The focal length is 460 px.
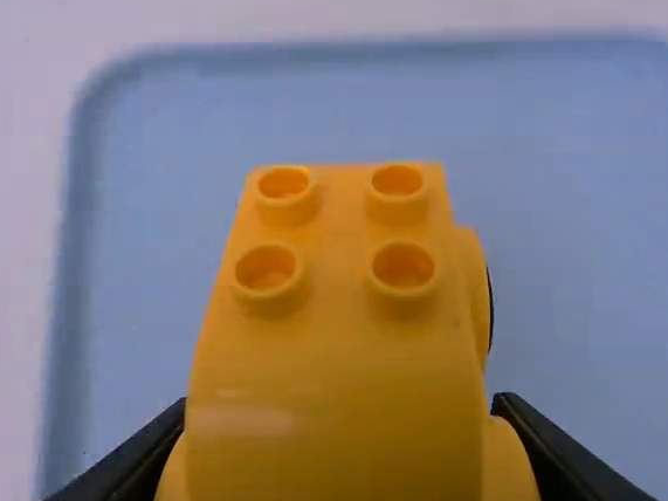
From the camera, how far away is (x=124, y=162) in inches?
6.96

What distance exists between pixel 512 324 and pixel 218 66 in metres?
0.154

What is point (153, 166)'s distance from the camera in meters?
0.176

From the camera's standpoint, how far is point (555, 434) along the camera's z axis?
72 mm

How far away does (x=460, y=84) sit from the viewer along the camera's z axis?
0.192 meters

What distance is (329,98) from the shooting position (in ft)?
0.616

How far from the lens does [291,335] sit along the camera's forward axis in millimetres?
62

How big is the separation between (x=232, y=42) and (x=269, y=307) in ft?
0.549

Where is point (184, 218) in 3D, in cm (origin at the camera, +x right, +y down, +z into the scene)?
(-5.5, -1.2, 17.0)

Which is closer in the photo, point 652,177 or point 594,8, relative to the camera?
point 652,177

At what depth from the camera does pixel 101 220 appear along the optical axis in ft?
0.555

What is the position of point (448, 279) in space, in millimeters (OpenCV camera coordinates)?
(17, 4, 66)

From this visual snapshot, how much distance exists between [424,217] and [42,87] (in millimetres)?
187

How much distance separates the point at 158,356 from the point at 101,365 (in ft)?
0.062

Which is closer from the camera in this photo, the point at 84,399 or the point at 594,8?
the point at 84,399

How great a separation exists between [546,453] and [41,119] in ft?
0.678

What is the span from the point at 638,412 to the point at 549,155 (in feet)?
0.328

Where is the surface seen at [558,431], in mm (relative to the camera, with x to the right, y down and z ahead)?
(36, 29, 71)

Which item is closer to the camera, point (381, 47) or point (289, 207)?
point (289, 207)

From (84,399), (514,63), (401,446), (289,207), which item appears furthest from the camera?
(514,63)

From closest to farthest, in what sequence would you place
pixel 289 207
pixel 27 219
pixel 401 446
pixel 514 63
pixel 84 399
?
1. pixel 401 446
2. pixel 289 207
3. pixel 84 399
4. pixel 27 219
5. pixel 514 63

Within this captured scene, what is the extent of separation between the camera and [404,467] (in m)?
0.055

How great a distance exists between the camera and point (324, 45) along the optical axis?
19.6 cm
